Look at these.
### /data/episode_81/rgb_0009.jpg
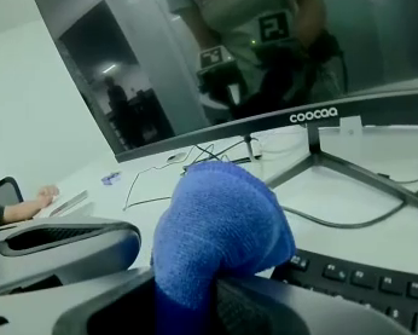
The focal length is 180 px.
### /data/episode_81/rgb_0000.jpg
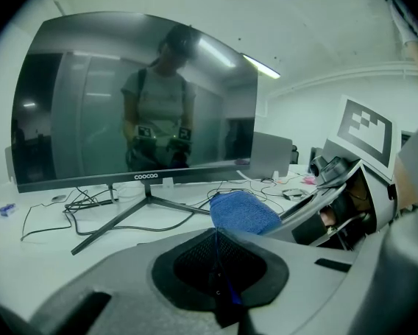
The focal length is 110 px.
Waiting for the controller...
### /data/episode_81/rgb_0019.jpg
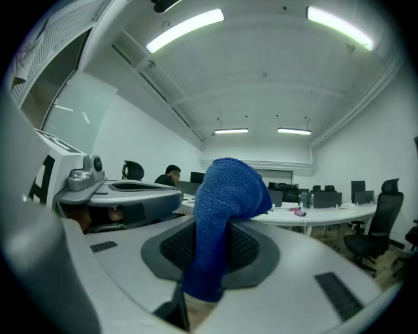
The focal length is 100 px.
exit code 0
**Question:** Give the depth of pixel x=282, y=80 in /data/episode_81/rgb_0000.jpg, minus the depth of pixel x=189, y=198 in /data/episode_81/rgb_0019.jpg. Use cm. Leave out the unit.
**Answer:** 100.8

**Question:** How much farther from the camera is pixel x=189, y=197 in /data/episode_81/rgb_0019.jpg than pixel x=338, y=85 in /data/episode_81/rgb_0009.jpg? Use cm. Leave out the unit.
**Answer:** 138.5

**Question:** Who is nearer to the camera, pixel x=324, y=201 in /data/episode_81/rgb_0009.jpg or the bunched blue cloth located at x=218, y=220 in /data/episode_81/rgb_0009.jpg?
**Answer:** bunched blue cloth located at x=218, y=220 in /data/episode_81/rgb_0009.jpg

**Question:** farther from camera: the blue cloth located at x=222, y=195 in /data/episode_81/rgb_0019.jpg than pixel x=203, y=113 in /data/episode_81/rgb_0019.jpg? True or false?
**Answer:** False

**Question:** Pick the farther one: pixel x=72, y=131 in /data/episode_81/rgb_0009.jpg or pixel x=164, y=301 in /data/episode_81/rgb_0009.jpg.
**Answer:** pixel x=72, y=131 in /data/episode_81/rgb_0009.jpg

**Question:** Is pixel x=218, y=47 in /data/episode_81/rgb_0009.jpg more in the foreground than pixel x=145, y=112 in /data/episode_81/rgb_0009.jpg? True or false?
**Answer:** True

